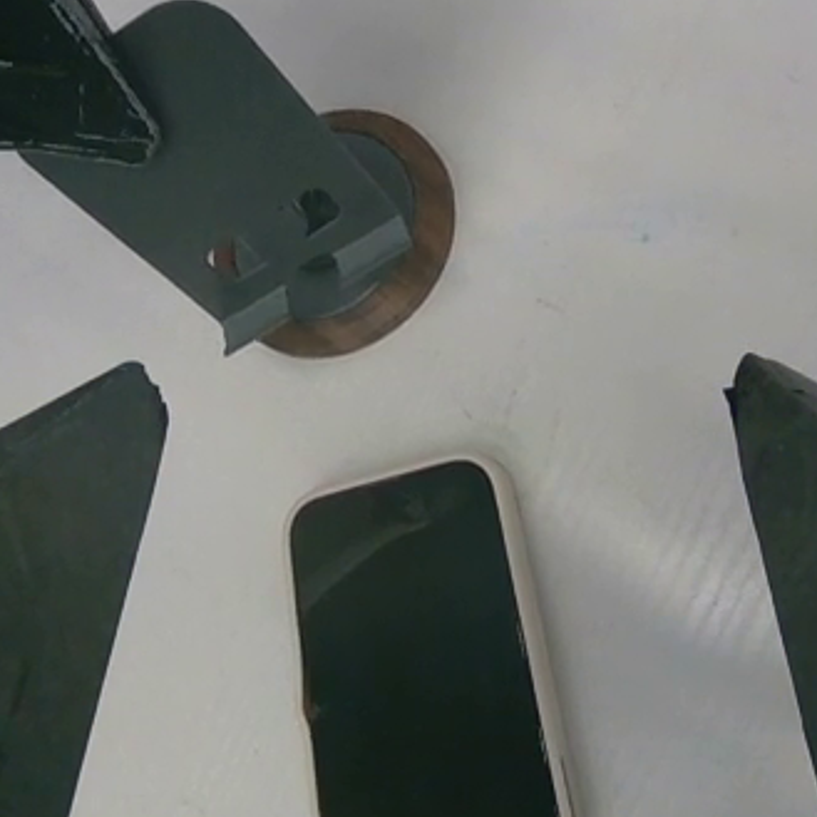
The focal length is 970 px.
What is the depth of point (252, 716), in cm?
29.7
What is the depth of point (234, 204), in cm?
27.0
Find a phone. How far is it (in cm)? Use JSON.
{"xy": [430, 706], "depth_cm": 27.0}
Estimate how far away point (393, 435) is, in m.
0.31
